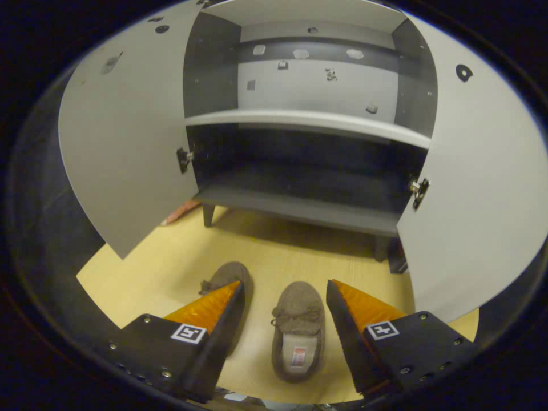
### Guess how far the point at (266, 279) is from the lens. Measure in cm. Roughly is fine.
63

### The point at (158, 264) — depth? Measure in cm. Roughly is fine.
67

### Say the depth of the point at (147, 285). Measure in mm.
566

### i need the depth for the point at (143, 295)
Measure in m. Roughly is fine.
0.52

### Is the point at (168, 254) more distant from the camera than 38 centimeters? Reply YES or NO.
YES

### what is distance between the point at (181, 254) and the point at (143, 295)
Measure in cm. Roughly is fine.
29

